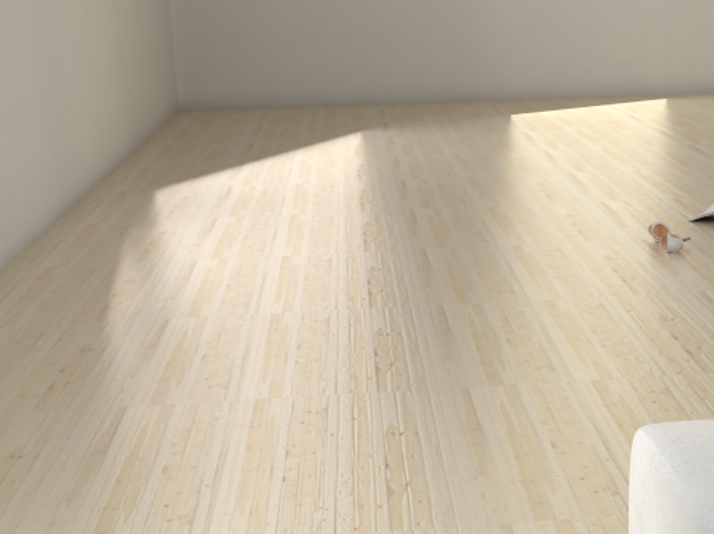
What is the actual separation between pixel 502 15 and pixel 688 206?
524 centimetres

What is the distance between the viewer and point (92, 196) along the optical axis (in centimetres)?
685

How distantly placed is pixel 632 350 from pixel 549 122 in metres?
5.68

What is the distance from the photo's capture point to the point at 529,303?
432 cm

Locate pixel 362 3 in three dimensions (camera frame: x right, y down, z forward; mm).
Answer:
(59, -2137, 10790)

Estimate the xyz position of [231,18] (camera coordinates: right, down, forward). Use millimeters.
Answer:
(-990, -1996, 10804)

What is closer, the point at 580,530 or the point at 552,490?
the point at 580,530

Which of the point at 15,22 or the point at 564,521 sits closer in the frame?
the point at 564,521

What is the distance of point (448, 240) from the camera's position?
539cm

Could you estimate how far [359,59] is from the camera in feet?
35.7

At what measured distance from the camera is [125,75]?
27.6ft

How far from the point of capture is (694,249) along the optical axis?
5.02m

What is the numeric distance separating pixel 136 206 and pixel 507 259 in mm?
2233

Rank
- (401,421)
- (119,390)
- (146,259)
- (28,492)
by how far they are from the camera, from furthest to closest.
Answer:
1. (146,259)
2. (119,390)
3. (401,421)
4. (28,492)

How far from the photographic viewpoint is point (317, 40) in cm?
1085

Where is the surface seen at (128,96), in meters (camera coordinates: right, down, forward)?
(-1.42, -1.06, 8.46)

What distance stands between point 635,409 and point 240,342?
4.37 feet

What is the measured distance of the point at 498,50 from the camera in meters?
10.9

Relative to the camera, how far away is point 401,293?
4.55 meters

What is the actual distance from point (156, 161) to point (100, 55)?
0.75 m

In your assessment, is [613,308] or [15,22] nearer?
[613,308]

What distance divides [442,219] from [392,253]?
0.71m

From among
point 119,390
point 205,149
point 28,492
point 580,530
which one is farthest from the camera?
point 205,149
